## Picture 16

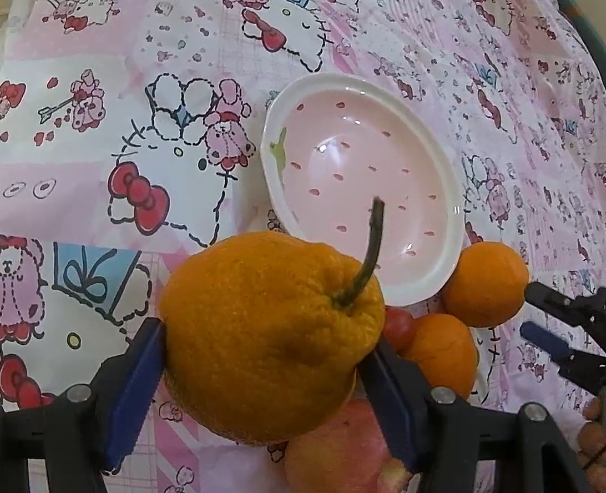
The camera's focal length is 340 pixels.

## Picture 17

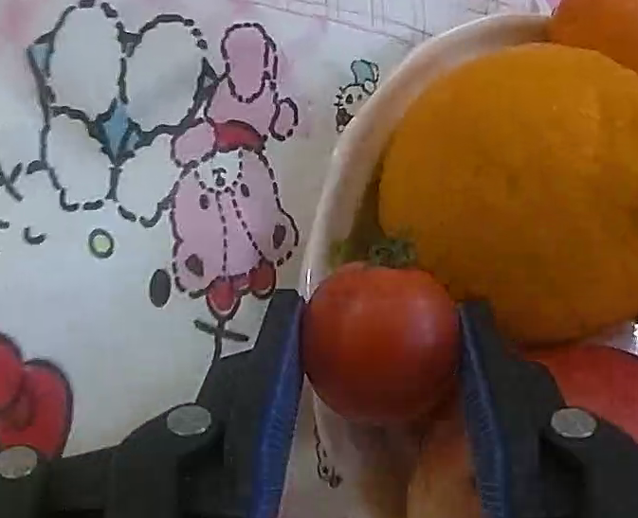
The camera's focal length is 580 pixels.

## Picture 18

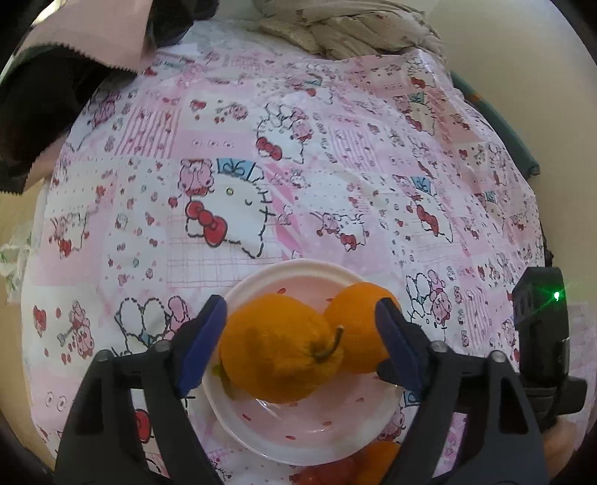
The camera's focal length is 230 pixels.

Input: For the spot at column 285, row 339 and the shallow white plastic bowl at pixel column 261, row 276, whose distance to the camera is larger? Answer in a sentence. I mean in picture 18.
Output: I'd go with the shallow white plastic bowl at pixel column 261, row 276.
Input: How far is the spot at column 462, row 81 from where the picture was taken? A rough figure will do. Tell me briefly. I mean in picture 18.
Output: 0.76 m, roughly.
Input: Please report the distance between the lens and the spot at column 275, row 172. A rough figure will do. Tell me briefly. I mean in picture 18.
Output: Somewhere near 0.29 m.
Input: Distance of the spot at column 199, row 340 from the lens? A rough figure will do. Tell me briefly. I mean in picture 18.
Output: 0.08 m, roughly.
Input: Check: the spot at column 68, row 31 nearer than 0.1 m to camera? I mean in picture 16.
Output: No.
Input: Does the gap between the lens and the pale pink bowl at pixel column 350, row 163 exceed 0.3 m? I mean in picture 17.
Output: No.
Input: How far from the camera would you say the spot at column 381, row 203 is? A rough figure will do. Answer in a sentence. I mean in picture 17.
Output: I'd say 0.15 m.
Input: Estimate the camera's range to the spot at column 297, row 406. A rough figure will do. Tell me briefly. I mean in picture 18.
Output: About 0.17 m from the camera.
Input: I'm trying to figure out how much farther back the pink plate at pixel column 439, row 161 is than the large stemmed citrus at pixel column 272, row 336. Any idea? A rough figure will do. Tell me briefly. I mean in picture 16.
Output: Close to 0.22 m.
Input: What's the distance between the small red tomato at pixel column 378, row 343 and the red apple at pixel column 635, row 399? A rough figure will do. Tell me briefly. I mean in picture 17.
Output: About 0.06 m apart.
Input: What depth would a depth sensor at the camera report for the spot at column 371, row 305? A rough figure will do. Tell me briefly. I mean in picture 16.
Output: Depth: 0.10 m.
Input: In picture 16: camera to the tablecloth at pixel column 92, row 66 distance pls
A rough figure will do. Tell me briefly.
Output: Estimated at 0.19 m.
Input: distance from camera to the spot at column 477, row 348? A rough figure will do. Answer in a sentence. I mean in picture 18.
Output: It's 0.25 m away.
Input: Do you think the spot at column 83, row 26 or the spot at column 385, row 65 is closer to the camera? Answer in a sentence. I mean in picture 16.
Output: The spot at column 83, row 26 sits closer.
